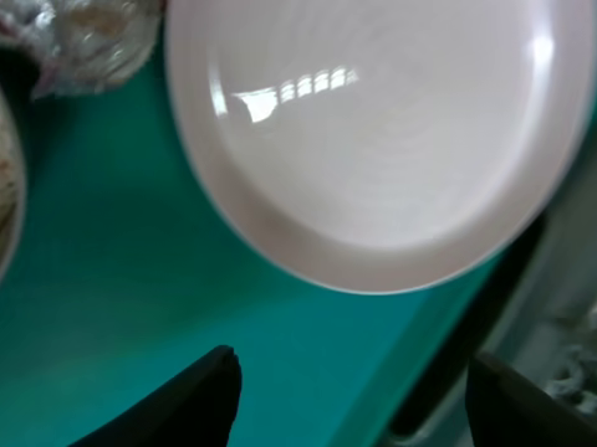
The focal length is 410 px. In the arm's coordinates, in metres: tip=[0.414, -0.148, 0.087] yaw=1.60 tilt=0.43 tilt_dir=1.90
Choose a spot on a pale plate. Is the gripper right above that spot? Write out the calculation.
Pale plate: pixel (382, 117)
Spot straight below the gripper: (278, 254)
Error right in the image ≈ 0.050 m
Error up in the image ≈ 0.050 m
Image right, in the arm's axes = (cos(yaw), sin(yaw)) = (cos(1.60), sin(1.60)) = (-0.029, 1.000)
Image up, in the arm's axes = (-sin(yaw), cos(yaw)) = (-1.000, -0.029)
Move = error right · image right + error up · image up = 0.050 · (-0.029, 1.000) + 0.050 · (-1.000, -0.029) = (-0.051, 0.049) m
New position = tip + move = (0.414, -0.148) + (-0.051, 0.049) = (0.363, -0.099) m
Length of the move = √((-0.051)² + 0.049²) = 0.071 m
Lined up (within 0.02 m)? 0.071 ≥ 0.02, so no
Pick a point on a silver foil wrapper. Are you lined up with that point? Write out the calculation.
Silver foil wrapper: pixel (88, 37)
Spot straight below the gripper: (278, 254)
Error right in the image ≈ -0.050 m
Error up in the image ≈ 0.074 m
Image right, in the arm's axes = (cos(yaw), sin(yaw)) = (cos(1.60), sin(1.60)) = (-0.029, 1.000)
Image up, in the arm's axes = (-sin(yaw), cos(yaw)) = (-1.000, -0.029)
Move = error right · image right + error up · image up = -0.050 · (-0.029, 1.000) + 0.074 · (-1.000, -0.029) = (-0.073, -0.052) m
New position = tip + move = (0.414, -0.148) + (-0.073, -0.052) = (0.341, -0.200) m
Length of the move = √((-0.073)² + (-0.052)²) = 0.090 m
Lined up (within 0.02 m)? 0.090 ≥ 0.02, so no
